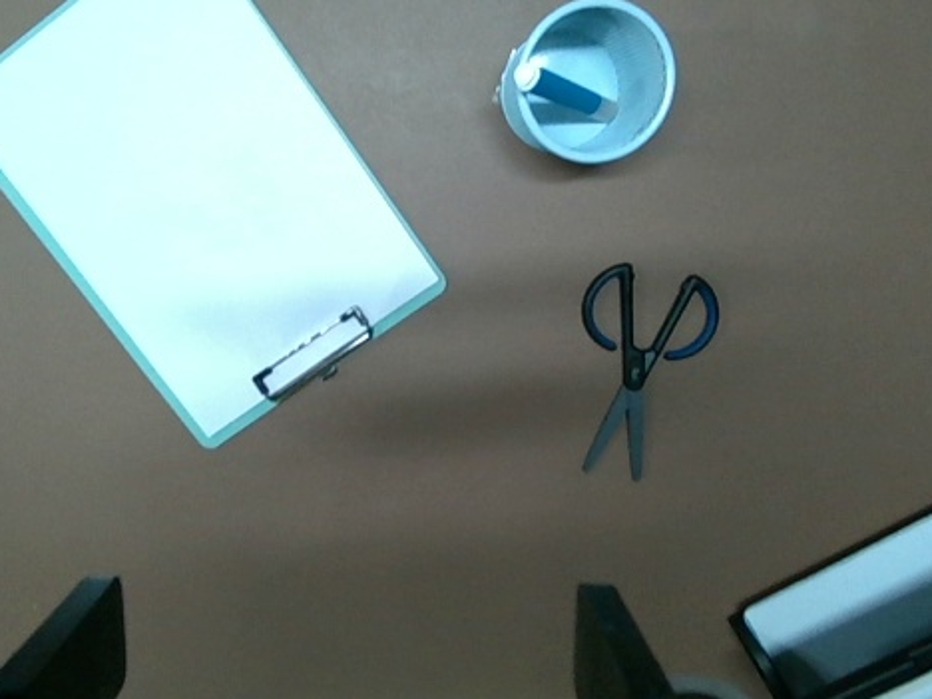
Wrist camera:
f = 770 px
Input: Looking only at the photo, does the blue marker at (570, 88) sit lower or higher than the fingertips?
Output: In the photo, the blue marker at (570, 88) appears higher than the fingertips.
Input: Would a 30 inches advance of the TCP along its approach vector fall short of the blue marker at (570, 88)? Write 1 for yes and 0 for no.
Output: 0
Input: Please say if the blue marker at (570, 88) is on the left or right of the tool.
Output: I'd say right.
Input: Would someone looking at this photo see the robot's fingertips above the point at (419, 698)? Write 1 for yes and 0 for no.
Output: 1.
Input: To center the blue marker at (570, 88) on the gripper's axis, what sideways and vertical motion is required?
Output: You'd move 4.3 inches right and 6.4 inches up.
